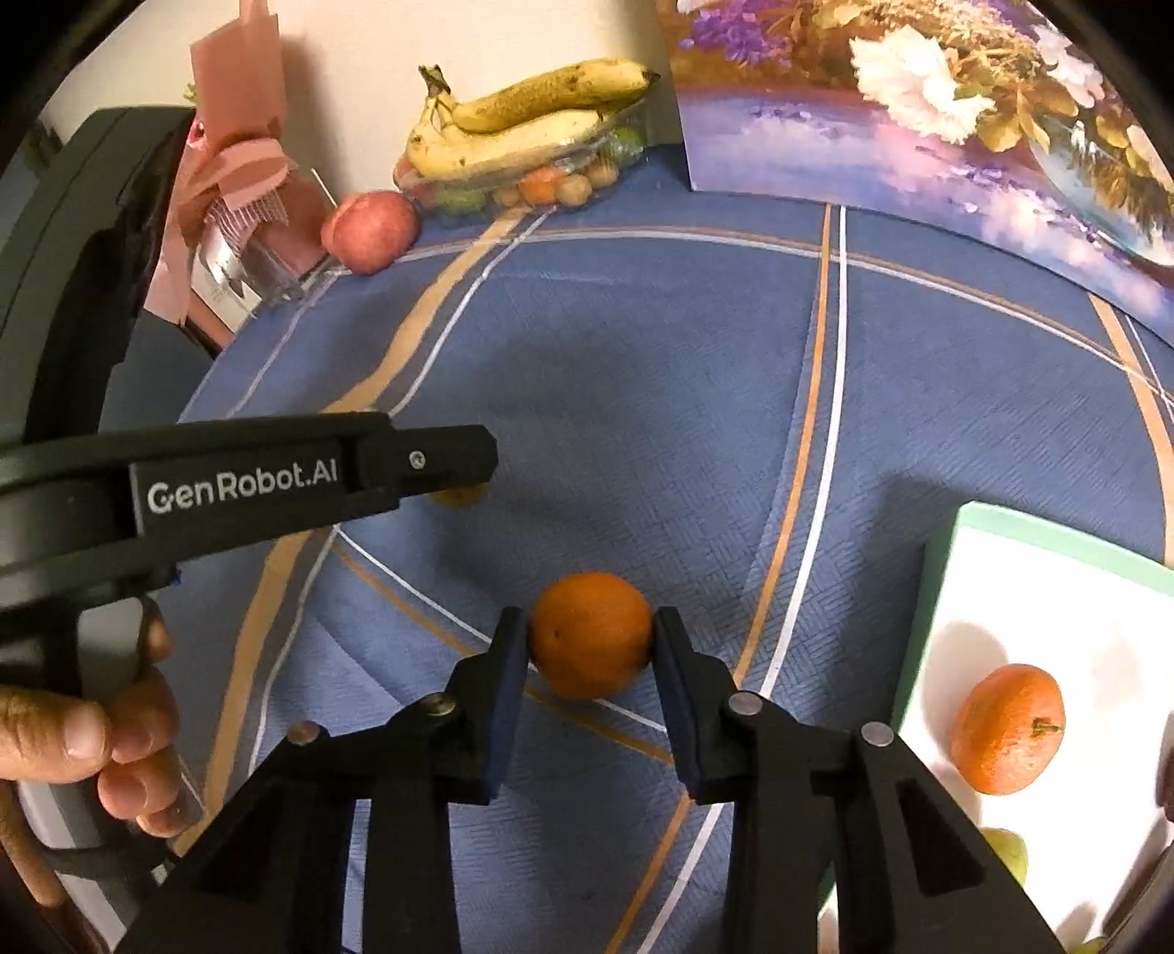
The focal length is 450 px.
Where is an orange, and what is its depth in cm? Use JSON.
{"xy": [593, 621], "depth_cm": 11.2}
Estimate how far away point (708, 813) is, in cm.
10.8
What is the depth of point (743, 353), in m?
0.169
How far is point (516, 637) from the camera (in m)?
0.102
